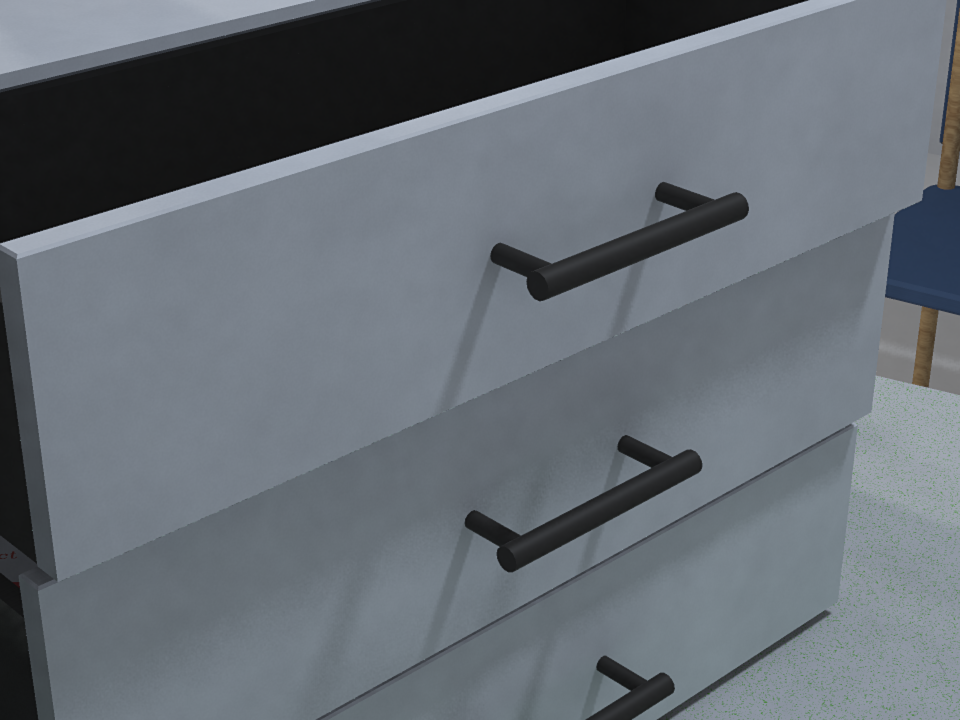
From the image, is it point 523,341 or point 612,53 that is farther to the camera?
point 612,53

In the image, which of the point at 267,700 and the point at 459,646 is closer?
the point at 267,700

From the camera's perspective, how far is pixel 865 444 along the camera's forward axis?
1120mm

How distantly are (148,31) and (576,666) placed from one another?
13.34 inches

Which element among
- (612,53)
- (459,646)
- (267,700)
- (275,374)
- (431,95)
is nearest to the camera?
(275,374)

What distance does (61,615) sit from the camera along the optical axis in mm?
569

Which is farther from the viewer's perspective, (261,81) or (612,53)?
(612,53)

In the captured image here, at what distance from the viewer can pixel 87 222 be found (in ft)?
1.699

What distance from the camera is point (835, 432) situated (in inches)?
35.19

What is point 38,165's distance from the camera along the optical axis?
0.704 metres

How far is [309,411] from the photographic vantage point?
597 millimetres

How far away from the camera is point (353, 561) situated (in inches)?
25.93

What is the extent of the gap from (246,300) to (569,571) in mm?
252

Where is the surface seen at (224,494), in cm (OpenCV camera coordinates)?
(-8.4, 4.4, 58.2)

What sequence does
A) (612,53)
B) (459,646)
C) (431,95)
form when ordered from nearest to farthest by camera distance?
(459,646) < (431,95) < (612,53)

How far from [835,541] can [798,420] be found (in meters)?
0.110

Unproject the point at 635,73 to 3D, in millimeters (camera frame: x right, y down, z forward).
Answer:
(58, -106, 656)

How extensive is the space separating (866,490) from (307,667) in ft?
1.665

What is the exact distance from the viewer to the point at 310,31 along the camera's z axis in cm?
77.7

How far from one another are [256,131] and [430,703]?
0.259m

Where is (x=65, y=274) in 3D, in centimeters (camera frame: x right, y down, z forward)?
(-12.0, -2.5, 51.0)

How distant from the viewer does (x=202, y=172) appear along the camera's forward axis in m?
0.762

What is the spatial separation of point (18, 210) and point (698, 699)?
16.40 inches
